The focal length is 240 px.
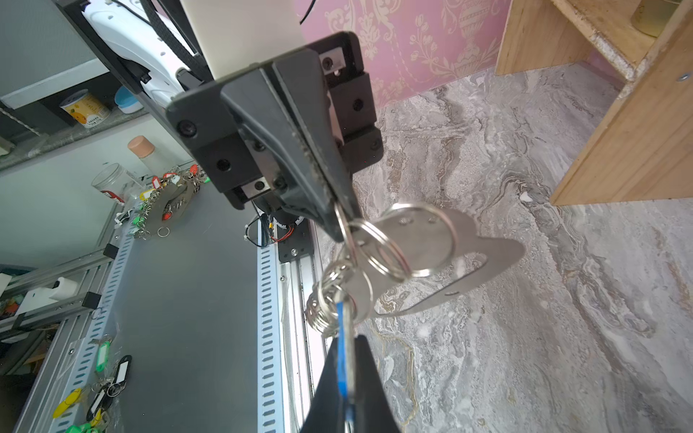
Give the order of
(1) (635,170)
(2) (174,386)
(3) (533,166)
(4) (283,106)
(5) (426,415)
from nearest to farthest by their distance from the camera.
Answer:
(4) (283,106) → (5) (426,415) → (1) (635,170) → (2) (174,386) → (3) (533,166)

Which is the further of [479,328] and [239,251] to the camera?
[239,251]

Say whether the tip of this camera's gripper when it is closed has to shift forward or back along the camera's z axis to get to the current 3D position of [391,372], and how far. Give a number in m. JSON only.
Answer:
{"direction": "forward", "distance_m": 0.249}

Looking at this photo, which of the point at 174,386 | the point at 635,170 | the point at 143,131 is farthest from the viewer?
the point at 143,131

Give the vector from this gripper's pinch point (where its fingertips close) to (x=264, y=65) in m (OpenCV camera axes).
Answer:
(-0.036, -0.110, 0.013)

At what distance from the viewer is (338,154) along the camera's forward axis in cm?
8.1

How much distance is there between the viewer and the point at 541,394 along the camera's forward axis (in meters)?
0.296

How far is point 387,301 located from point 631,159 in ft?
1.256

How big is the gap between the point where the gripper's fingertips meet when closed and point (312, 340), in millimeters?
336

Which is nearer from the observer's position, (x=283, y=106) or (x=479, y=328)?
(x=283, y=106)

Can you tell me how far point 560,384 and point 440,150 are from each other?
1.344 feet

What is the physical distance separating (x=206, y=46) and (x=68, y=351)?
2.301ft

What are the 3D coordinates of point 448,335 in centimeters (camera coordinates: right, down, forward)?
(14.5, 16.8, 35.2)

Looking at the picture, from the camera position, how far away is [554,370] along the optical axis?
0.305 meters

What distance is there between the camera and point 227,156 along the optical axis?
0.417ft

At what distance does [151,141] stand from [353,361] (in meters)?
0.867

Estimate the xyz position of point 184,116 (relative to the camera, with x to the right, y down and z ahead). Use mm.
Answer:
(-71, -39, 106)

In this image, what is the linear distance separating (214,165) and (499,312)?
39.9 centimetres

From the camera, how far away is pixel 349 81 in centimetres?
13.3

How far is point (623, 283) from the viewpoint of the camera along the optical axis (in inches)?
13.25

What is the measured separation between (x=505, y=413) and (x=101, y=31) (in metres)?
0.645

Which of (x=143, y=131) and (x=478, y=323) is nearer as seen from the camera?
(x=478, y=323)

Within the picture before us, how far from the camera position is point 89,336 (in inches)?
19.34

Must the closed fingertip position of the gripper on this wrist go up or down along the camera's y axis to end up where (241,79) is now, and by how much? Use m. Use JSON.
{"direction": "up", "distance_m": 0.103}

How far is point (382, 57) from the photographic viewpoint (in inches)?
25.37

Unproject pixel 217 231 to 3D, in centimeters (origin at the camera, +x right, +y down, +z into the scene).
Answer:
(-30.5, 4.5, 56.5)

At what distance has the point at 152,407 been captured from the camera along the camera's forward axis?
0.391 m
